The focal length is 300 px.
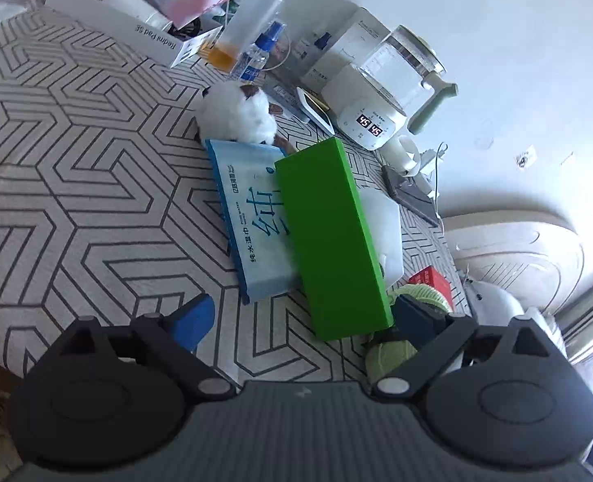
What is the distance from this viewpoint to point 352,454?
0.144ft

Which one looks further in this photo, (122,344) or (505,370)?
(122,344)

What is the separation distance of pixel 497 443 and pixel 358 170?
530mm

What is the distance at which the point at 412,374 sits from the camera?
0.067m

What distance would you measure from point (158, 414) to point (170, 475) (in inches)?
0.64

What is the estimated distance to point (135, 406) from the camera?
52mm

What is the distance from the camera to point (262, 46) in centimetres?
35.8

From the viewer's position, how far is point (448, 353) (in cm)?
7.4

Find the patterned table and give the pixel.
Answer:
[73, 178]

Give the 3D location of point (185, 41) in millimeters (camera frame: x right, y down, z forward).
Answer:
(-154, -275, 331)

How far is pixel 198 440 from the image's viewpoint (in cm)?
4.6

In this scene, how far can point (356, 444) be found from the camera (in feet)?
0.150

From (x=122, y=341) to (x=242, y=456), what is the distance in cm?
6.1

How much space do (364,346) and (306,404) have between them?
25.1 centimetres

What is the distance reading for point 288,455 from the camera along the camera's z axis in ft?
0.145

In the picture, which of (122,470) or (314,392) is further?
(314,392)

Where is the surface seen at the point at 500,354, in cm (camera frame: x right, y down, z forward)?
(5.8, 3.2, 6.7)
